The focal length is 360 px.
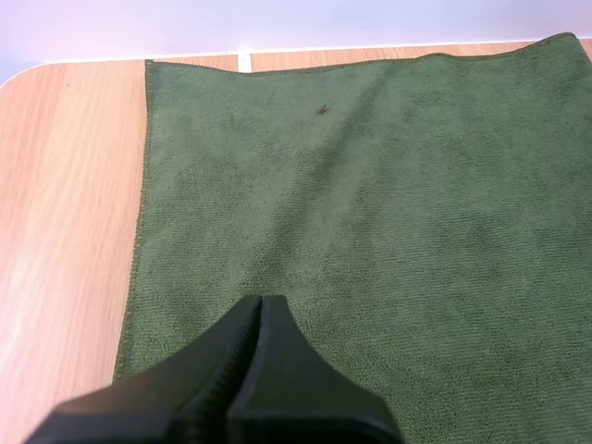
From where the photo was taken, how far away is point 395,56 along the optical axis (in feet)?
1.077

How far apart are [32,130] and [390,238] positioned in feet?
0.987

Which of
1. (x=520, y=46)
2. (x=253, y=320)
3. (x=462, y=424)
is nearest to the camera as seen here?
(x=253, y=320)

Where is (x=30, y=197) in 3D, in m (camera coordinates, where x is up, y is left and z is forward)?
(0.017, 0.206, 0.269)

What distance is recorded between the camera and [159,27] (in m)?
0.300

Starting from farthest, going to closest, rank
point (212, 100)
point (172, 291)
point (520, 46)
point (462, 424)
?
point (520, 46) → point (212, 100) → point (172, 291) → point (462, 424)

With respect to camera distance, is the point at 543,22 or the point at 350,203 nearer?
the point at 350,203

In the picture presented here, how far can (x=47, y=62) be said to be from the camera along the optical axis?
32.3 centimetres

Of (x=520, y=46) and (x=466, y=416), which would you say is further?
(x=520, y=46)

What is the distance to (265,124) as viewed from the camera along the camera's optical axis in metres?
0.292

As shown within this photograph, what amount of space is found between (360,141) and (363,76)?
0.072 m

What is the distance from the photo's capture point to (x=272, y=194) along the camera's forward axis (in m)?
0.264

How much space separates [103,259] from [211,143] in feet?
0.380

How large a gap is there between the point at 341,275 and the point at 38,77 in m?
0.319

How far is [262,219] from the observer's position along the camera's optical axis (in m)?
0.256

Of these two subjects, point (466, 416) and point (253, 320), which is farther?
point (466, 416)

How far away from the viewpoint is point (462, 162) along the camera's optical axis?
0.917ft

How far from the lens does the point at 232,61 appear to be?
0.324 meters

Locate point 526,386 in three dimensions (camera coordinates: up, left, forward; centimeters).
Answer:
(-10.0, -13.5, 21.5)

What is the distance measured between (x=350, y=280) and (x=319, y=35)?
22.2 cm

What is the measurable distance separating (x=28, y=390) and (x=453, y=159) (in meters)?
0.329

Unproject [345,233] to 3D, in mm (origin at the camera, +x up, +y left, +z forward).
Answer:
(-9, -30, 254)

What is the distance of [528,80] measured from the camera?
31.5cm
